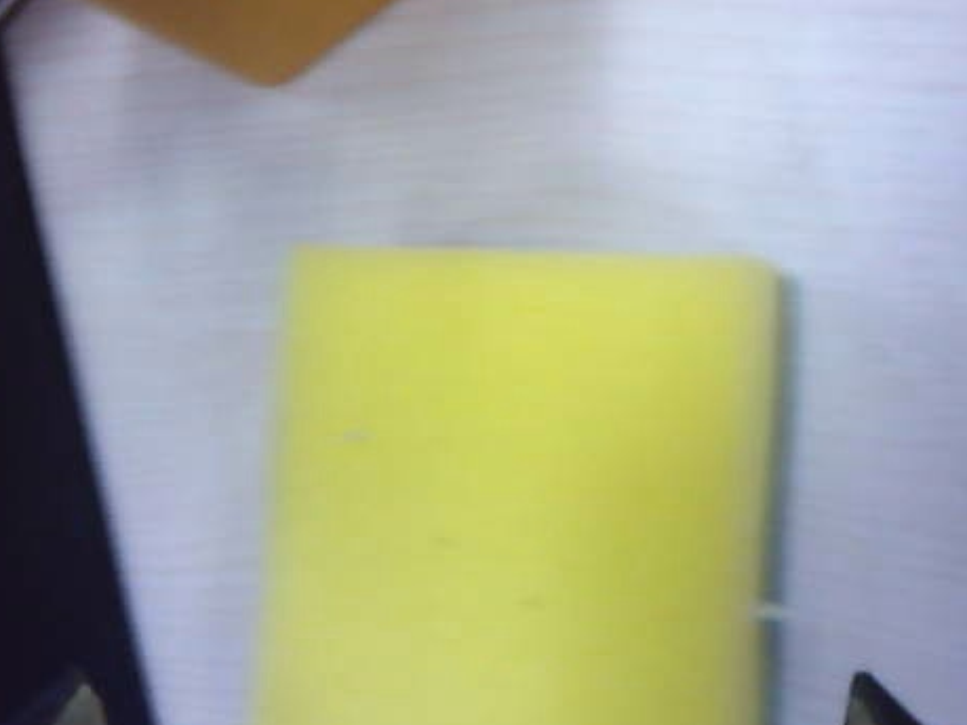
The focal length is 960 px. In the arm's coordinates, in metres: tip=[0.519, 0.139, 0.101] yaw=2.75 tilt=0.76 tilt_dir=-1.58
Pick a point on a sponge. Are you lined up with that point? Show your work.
Sponge: at (515, 540)
Going straight down, the gripper lands at: (551, 646)
Offset right in the image ≈ -0.005 m
Offset up in the image ≈ 0.013 m
Image right, in the arm's axes = (cos(yaw), sin(yaw)) = (cos(2.75), sin(2.75)) = (-0.924, 0.382)
Image up, in the arm's axes = (-sin(yaw), cos(yaw)) = (-0.382, -0.924)
Move = offset right × image right + offset up × image up = -0.005 × (-0.924, 0.382) + 0.013 × (-0.382, -0.924) = (0.000, -0.014) m
Goal = tip + move = (0.519, 0.139) + (0.000, -0.014) = (0.519, 0.125) m
Length of the move = √(0.000² + (-0.014)²) = 0.014 m
Lined up (within 0.02 m)? 0.014 < 0.02, so yes
